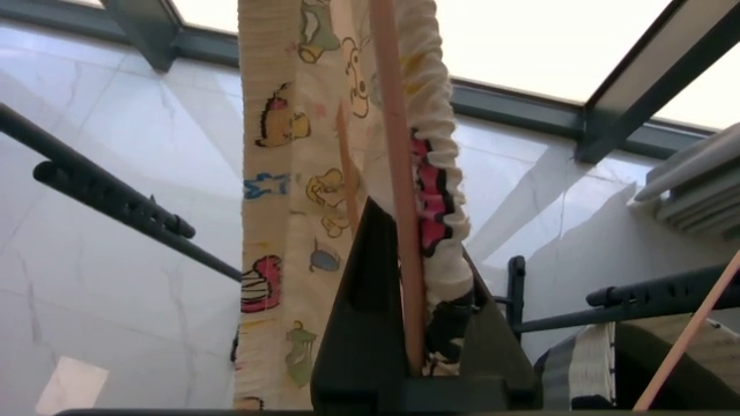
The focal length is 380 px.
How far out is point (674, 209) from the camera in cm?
98.1

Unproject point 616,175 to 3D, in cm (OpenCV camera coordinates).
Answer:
(69.8, -9.3, 103.8)

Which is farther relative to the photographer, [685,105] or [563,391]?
[685,105]

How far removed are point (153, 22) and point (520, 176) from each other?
3.645 feet

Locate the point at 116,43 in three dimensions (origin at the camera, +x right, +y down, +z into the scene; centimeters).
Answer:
(-79.0, -51.7, 115.2)

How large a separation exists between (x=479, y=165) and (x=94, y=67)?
1197mm

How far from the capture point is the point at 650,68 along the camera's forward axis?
83.1 cm

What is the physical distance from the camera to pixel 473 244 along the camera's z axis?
99.4 cm

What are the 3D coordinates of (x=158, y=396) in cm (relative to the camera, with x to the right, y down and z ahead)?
(-51.5, 46.5, 90.5)

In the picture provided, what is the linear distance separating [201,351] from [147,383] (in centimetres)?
14.5

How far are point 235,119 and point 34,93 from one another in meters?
0.625

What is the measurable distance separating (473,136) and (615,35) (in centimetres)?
40.0

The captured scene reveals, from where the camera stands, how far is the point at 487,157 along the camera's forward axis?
1053 millimetres

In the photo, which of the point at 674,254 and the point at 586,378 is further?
the point at 674,254

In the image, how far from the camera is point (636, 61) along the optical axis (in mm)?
874

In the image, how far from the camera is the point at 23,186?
1035 mm

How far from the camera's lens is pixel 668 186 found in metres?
0.956

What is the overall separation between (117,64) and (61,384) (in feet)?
2.975

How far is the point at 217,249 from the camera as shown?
3.293ft

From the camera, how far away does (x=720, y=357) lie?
61.8cm

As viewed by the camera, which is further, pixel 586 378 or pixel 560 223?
pixel 560 223
